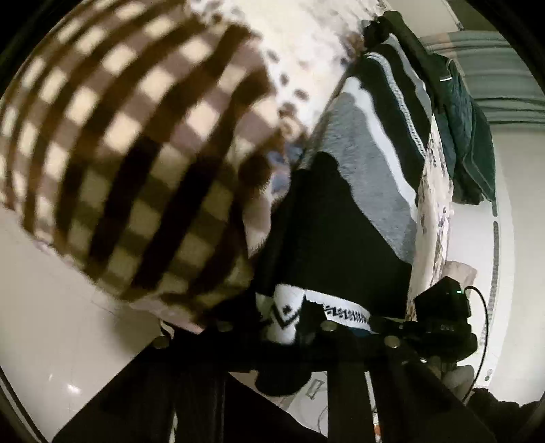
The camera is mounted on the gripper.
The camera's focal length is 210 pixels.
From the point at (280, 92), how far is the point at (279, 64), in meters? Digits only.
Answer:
0.027
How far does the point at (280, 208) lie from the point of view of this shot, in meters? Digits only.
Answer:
0.130
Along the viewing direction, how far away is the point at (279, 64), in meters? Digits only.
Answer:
0.117
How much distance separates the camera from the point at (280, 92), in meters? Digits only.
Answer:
0.121
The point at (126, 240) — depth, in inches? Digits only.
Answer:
3.2
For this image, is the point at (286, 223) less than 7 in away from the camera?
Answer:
yes
